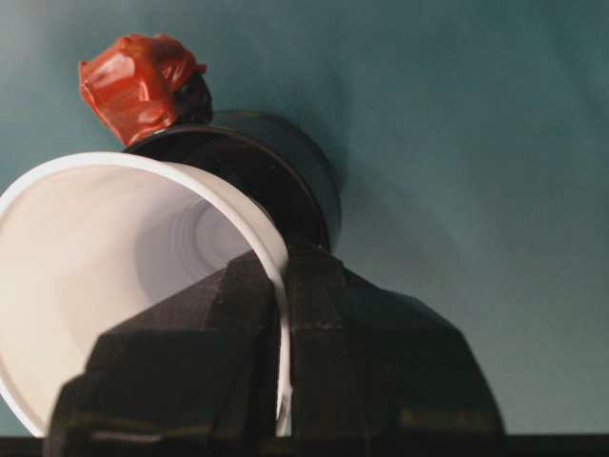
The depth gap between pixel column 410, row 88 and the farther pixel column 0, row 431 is 7 centimeters.
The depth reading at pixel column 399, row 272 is 23 centimeters.
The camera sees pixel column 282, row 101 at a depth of 22 centimeters.
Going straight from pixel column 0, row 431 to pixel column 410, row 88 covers 24 centimeters.
